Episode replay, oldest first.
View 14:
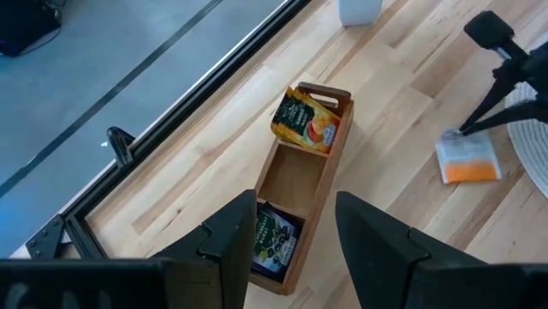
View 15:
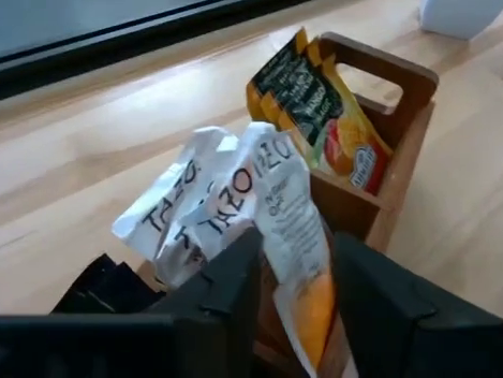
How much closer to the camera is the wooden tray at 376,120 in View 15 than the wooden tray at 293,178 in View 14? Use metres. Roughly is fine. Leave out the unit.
0.16
